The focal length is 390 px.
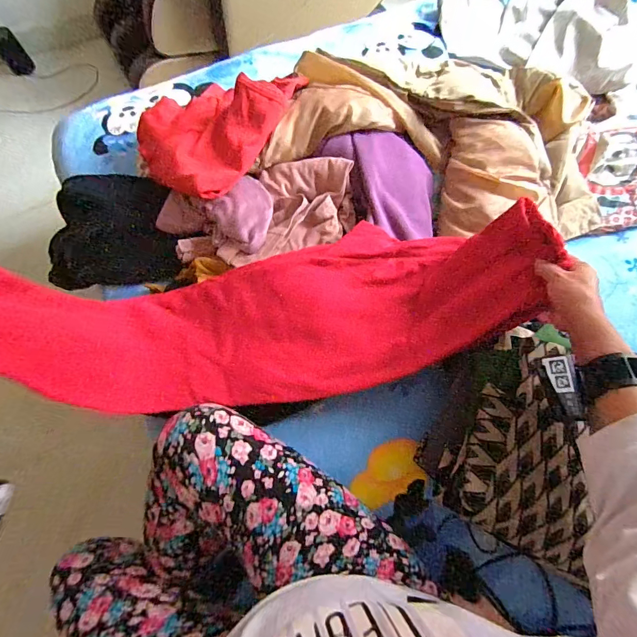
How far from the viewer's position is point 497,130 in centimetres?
65.1

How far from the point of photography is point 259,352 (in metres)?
0.589

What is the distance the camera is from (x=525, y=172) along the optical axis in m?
0.668

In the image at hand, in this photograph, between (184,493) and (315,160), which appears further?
(315,160)

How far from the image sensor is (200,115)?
0.725 m

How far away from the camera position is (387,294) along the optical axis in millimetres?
605

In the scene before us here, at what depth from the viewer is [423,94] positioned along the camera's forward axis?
0.653 meters

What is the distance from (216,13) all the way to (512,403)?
138.9 centimetres

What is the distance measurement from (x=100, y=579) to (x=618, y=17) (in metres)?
1.476

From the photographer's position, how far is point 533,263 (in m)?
0.499

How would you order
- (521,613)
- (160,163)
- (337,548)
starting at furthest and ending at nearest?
(160,163), (521,613), (337,548)

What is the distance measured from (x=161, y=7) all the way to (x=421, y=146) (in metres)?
1.028

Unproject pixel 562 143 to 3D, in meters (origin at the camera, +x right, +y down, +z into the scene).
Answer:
(0.439, -0.315, 0.658)

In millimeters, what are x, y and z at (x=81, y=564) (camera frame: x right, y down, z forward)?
(-319, 333, 554)

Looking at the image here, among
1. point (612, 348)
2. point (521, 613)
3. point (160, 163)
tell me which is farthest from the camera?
point (160, 163)

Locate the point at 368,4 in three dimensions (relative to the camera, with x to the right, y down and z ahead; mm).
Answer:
(176, -1089, 1302)

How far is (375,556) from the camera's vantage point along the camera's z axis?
0.455 m

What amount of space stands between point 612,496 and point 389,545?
25.3 centimetres

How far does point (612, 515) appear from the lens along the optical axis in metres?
0.325

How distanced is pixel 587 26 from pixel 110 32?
4.830ft

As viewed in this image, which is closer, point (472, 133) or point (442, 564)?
point (442, 564)

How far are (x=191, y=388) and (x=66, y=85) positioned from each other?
1746mm

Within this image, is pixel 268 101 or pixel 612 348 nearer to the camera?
pixel 612 348
